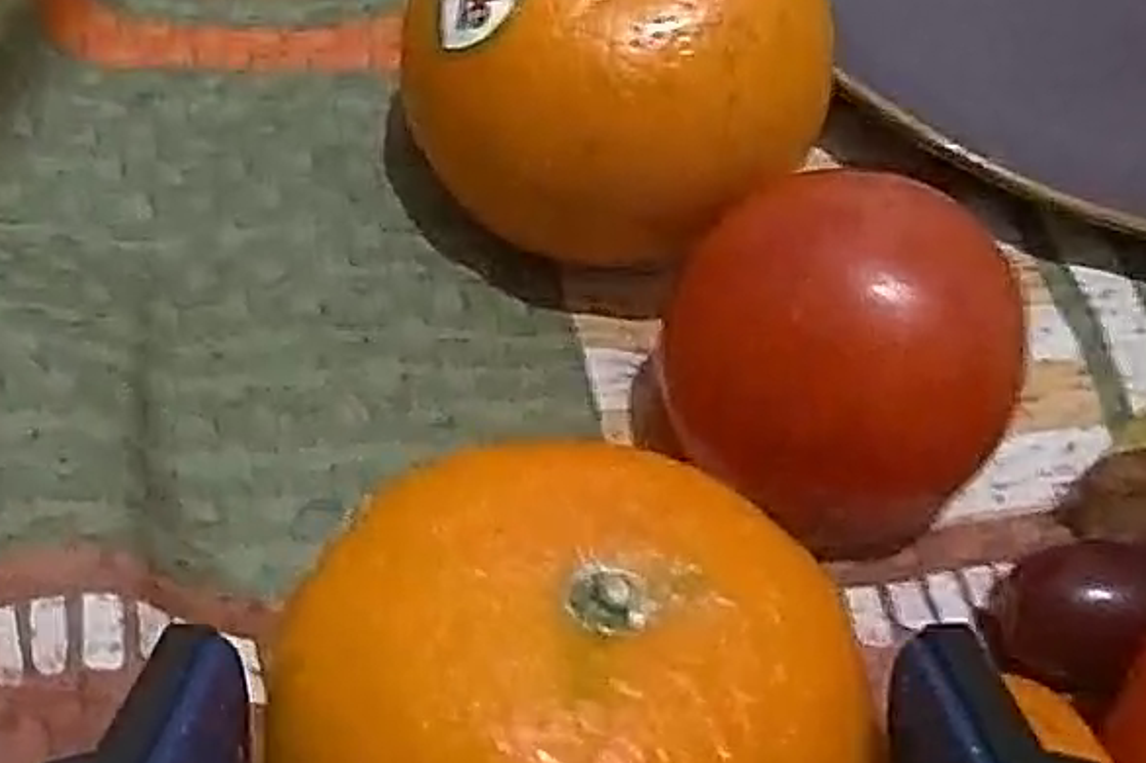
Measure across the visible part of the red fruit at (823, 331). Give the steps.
True span ≈ 4.6 cm
Edges: (700, 245), (993, 451)
Span in the image = sqrt((993 - 700)^2 + (451 - 245)^2) = 358 px
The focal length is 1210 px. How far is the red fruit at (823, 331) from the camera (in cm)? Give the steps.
Distance from the camera = focal length * true span / span in the image = 1210 * 4.6 / 358 = 15.5 cm
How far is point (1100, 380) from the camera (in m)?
0.187
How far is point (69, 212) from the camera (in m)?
0.172
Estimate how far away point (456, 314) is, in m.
0.176
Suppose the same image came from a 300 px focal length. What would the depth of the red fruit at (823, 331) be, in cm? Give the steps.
Distance from the camera = focal length * true span / span in the image = 300 * 4.6 / 358 = 3.9 cm
